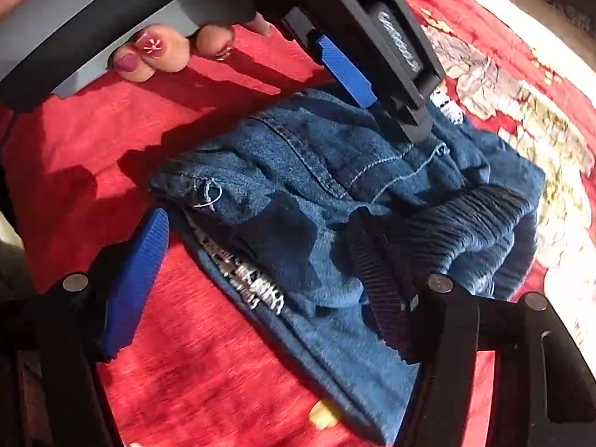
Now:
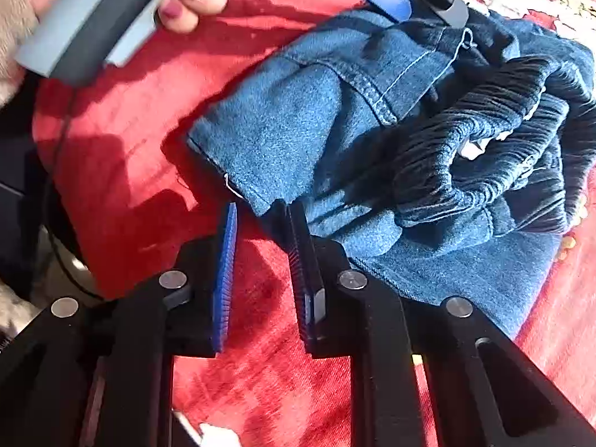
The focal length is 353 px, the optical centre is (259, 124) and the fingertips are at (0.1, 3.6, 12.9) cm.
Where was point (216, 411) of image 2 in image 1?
[148, 436]
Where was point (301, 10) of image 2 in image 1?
[269, 68]
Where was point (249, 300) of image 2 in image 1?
[190, 351]
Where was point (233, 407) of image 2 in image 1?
[165, 435]
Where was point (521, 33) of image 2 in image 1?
[486, 146]
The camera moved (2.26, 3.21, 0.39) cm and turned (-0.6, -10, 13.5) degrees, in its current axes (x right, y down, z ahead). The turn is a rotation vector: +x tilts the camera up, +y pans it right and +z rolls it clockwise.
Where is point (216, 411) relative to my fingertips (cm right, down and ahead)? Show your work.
Match in image 1: (148, 436)
Lens distortion: large, but it has little effect on this depth
Without the rotation = (148, 436) rotated by (0.6, 10, -13.5) degrees = (285, 433)
Shift in x = 285 − 216 = 69 px
Pixels from centre = 285 − 259 = 26 px
Depth = (focal length × move right − pixels from centre × move ahead) ÷ shift = (353 × 2.26 − 26 × 0.39) ÷ 69 = (797.78 − 10.14) ÷ 69 = 787.64 ÷ 69 = 11.4 cm
Right of the camera ≈ -1.9 cm
Down from the camera ≈ 12.4 cm
From the fingertips = (right, down, depth) − fingertips = (-1.9, 12.4, 11.4) − (0.1, 3.6, 12.9) = (-2.0, 8.8, -1.5) cm
Is that point where the fingertips would close? no
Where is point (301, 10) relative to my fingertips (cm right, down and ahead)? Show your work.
Match in image 1: (269, 68)
Lens distortion: too large to triangulate
Depth by eye ≈ 26.3 cm
Right of the camera ≈ 3.3 cm
Down from the camera ≈ -8.9 cm
From the fingertips = (right, down, depth) − fingertips = (3.3, -8.9, 26.3) − (0.1, 3.6, 12.9) = (3.2, -12.5, 13.4) cm
Is that point where the fingertips would close? no
